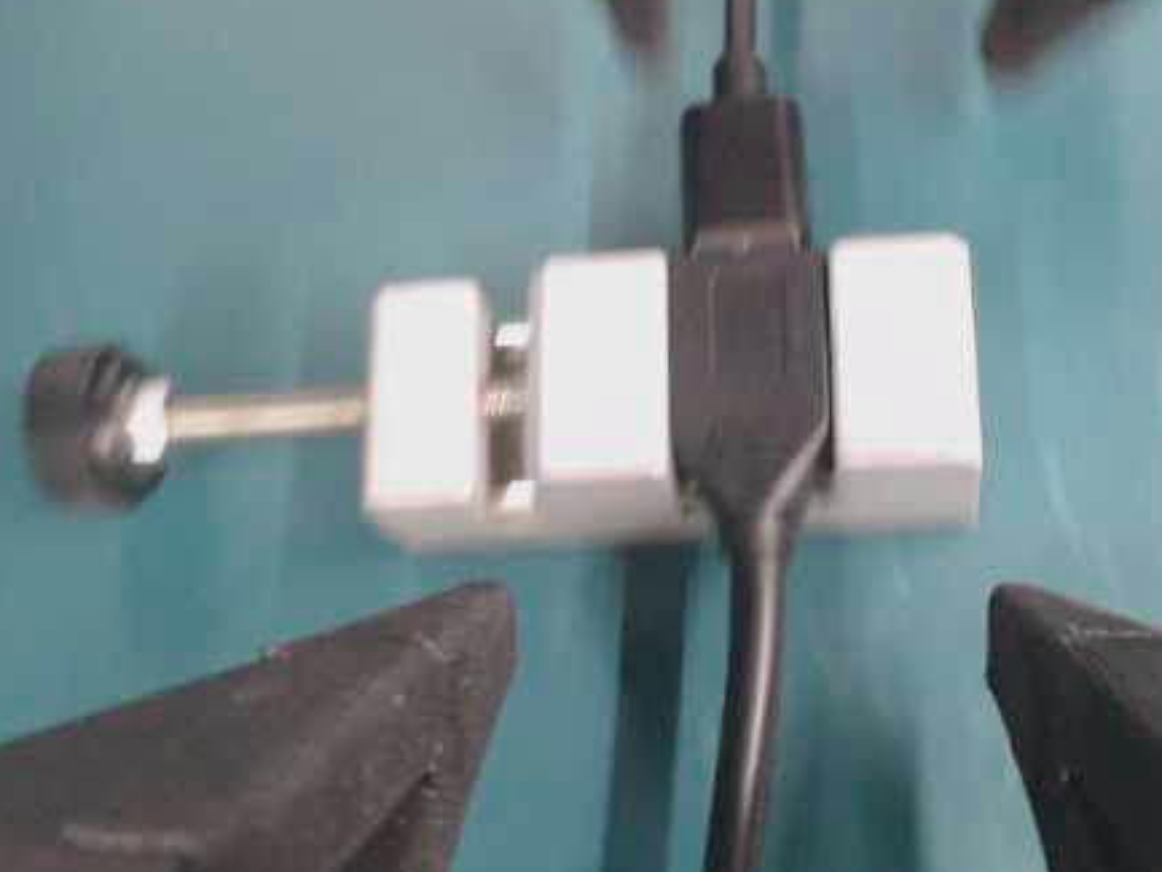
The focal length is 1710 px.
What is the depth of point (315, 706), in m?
0.120
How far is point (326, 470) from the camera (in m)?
0.198
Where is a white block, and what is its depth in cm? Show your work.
Position in the image: (903, 334)
Edge pixels: (897, 237), (897, 527)
Size in the image = 527 - 237 = 290 px
Actual size: about 2.9 cm
Depth = focal length * actual size / size in the image = 1710 * 2.9 / 290 = 17.1 cm
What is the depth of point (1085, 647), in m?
0.132
